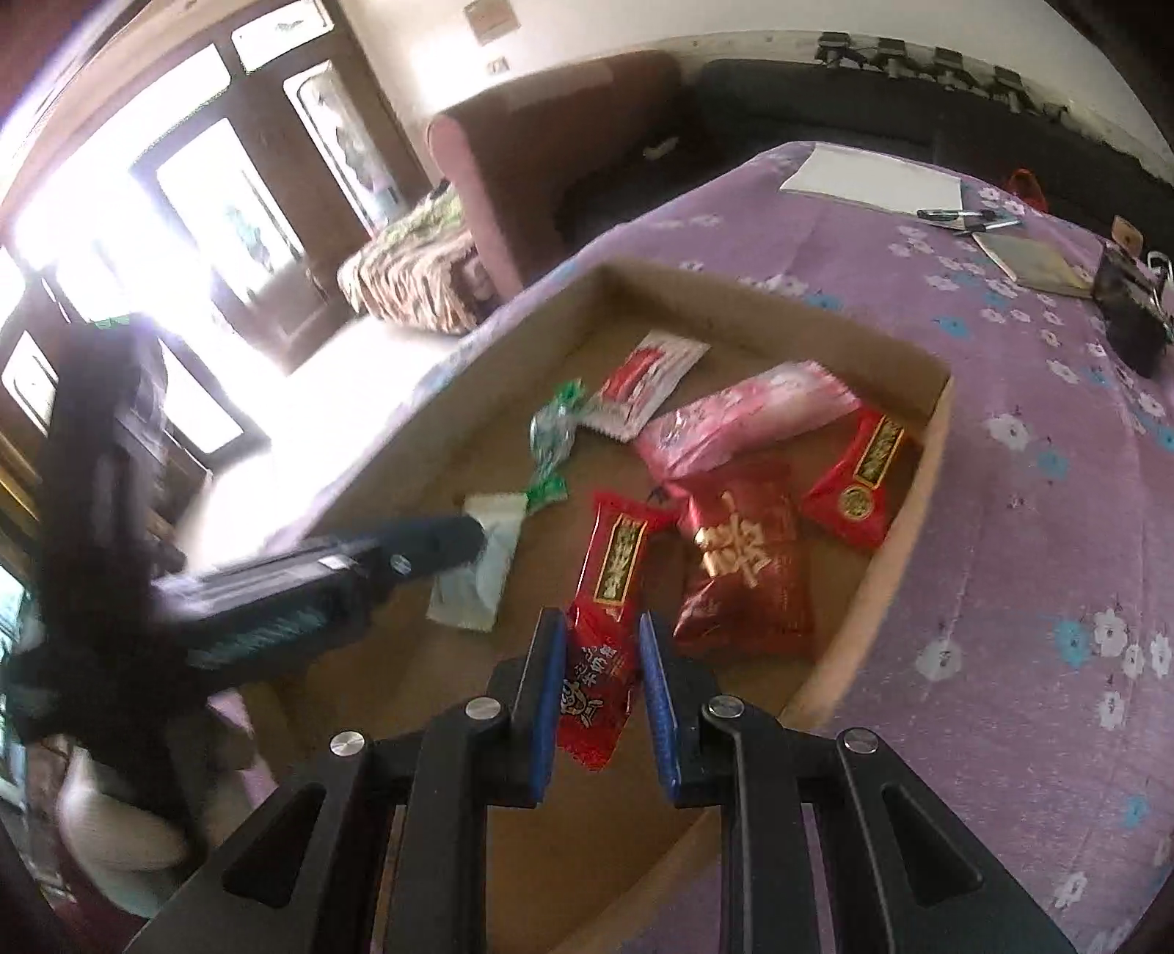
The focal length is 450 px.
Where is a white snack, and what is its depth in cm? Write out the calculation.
Location: (478, 566)
Opposite edges: (457, 628), (497, 493)
Size in the image = sqrt((497 - 457)^2 + (628 - 493)^2) = 141 px
Physical size: about 5.9 cm
Distance = focal length * physical size / size in the image = 450 * 5.9 / 141 = 18.8 cm
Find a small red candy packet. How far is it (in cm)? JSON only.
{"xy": [599, 683], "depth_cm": 11.3}
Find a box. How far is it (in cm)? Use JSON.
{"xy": [910, 514], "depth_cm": 12.4}
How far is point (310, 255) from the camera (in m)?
2.095
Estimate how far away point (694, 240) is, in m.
0.295
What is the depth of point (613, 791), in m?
0.128
